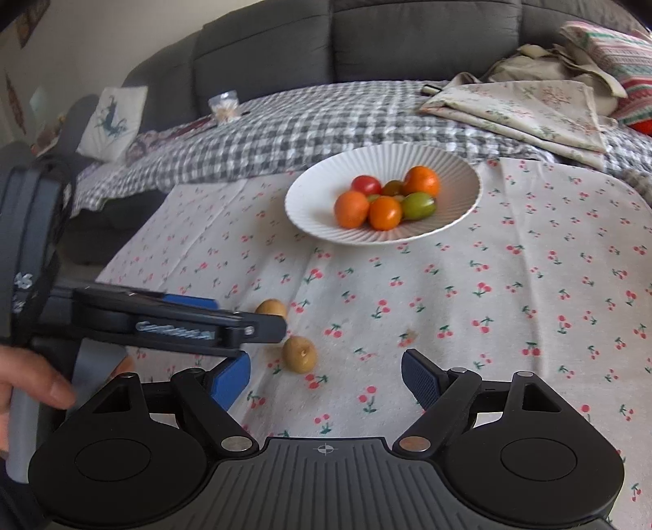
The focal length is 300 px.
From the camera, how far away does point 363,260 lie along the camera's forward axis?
0.293 meters

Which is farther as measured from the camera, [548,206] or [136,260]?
[136,260]

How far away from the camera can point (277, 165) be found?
47.1 centimetres

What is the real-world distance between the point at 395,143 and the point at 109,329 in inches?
16.42

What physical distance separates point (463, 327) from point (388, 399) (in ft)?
0.261

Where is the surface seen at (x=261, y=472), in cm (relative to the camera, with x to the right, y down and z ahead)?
(-1.3, 3.6, 4.8)

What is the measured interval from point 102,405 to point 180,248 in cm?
37.3

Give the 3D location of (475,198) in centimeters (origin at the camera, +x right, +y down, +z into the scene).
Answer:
(14.1, -7.9, 25.8)

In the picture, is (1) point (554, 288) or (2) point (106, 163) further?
(2) point (106, 163)

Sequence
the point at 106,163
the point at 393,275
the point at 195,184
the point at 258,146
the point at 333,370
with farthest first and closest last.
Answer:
the point at 106,163 > the point at 195,184 > the point at 258,146 > the point at 393,275 > the point at 333,370

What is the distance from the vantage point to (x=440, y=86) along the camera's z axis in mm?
615

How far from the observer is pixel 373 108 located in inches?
18.63

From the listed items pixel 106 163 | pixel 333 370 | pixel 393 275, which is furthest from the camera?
pixel 106 163

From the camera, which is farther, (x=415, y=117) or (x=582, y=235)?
(x=415, y=117)

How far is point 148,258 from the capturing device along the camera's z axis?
401mm

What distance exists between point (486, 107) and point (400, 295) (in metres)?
0.353

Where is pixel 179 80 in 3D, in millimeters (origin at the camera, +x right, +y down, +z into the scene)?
(-617, -837, 953)

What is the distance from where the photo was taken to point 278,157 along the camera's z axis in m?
0.470

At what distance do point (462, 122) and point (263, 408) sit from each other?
1.499 feet

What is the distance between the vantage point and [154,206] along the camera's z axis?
2.046 ft

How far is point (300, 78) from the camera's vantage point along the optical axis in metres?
0.820

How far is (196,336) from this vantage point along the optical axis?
14.2 cm

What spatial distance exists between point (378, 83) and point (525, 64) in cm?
40.5
